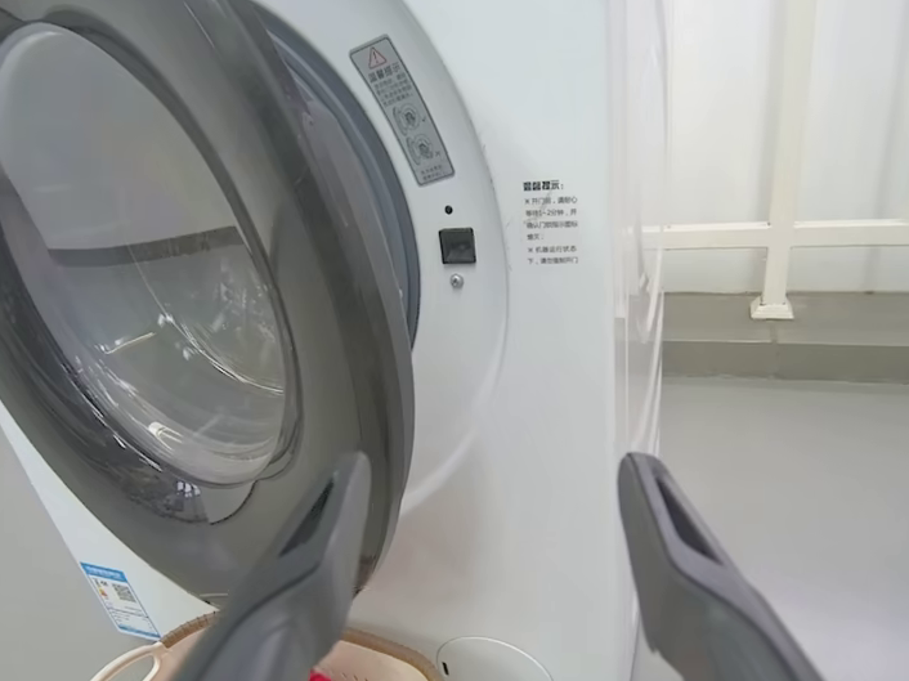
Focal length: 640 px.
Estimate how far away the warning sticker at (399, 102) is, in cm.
34.9
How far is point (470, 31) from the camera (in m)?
0.32
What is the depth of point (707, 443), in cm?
102.4
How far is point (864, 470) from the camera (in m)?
0.91
